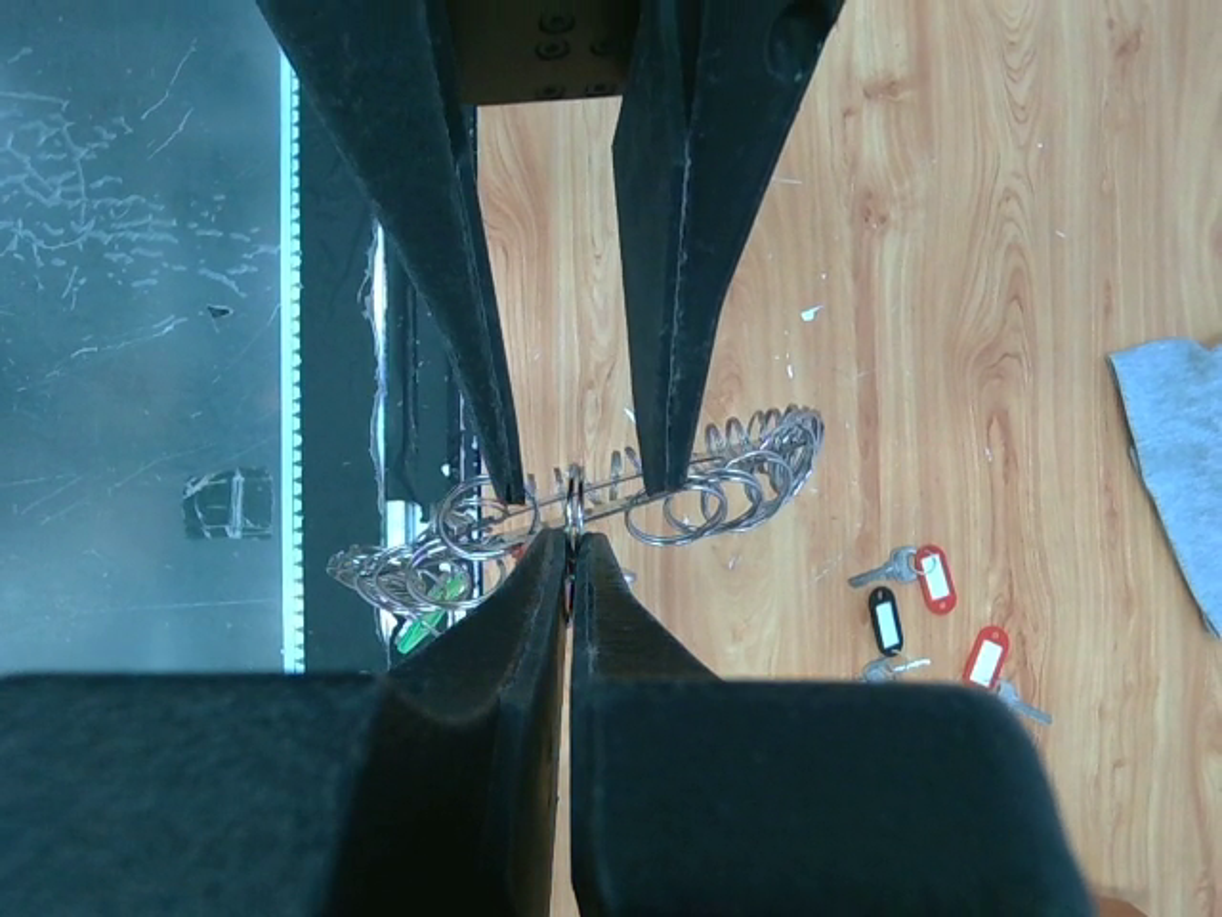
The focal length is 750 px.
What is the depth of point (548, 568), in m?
0.121
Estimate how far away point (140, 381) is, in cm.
48.7
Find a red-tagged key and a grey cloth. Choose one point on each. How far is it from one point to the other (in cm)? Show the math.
Red-tagged key: pixel (930, 558), depth ≈ 51.3 cm
Grey cloth: pixel (1169, 381), depth ≈ 51.0 cm
Offset in the image plane ≈ 20.7 cm
Depth offset = 51.3 − 51.0 = 0.3 cm
Total distance = √(offset in the image plane² + depth offset²) = √(20.7² + 0.3²) = 20.7 cm
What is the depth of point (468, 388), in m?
0.117
